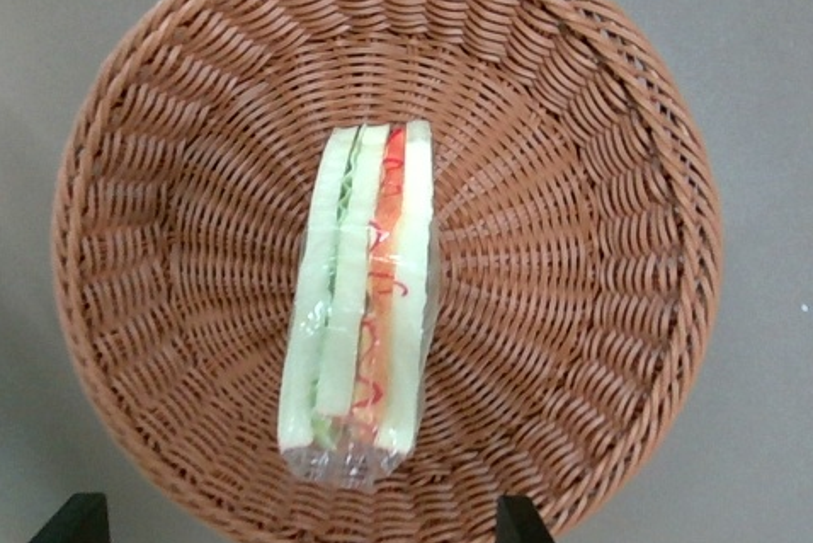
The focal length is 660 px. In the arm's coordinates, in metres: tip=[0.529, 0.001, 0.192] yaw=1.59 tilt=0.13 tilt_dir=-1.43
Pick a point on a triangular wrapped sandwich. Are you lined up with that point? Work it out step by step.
Triangular wrapped sandwich: pixel (361, 303)
Spot straight below the gripper: (343, 415)
Error right in the image ~ 0.004 m
Error up in the image ~ 0.033 m
Image right, in the arm's axes = (cos(yaw), sin(yaw)) = (cos(1.59), sin(1.59)) = (-0.019, 1.000)
Image up, in the arm's axes = (-sin(yaw), cos(yaw)) = (-1.000, -0.019)
Move = error right * image right + error up * image up = 0.004 * (-0.019, 1.000) + 0.033 * (-1.000, -0.019) = (-0.033, 0.003) m
New position = tip + move = (0.529, 0.001) + (-0.033, 0.003) = (0.496, 0.004) m
Length of the move = sqrt((-0.033)**2 + 0.003**2) = 0.033 m
Lined up (within 0.02 m)? 0.033 >= 0.02, so no
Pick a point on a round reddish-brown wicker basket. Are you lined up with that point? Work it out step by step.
Round reddish-brown wicker basket: pixel (582, 182)
Spot straight below the gripper: (343, 415)
Error right in the image ~ 0.098 m
Error up in the image ~ 0.074 m
Image right, in the arm's axes = (cos(yaw), sin(yaw)) = (cos(1.59), sin(1.59)) = (-0.019, 1.000)
Image up, in the arm's axes = (-sin(yaw), cos(yaw)) = (-1.000, -0.019)
Move = error right * image right + error up * image up = 0.098 * (-0.019, 1.000) + 0.074 * (-1.000, -0.019) = (-0.076, 0.097) m
New position = tip + move = (0.529, 0.001) + (-0.076, 0.097) = (0.453, 0.098) m
Length of the move = sqrt((-0.076)**2 + 0.097**2) = 0.123 m
Lined up (within 0.02 m)? 0.123 >= 0.02, so no
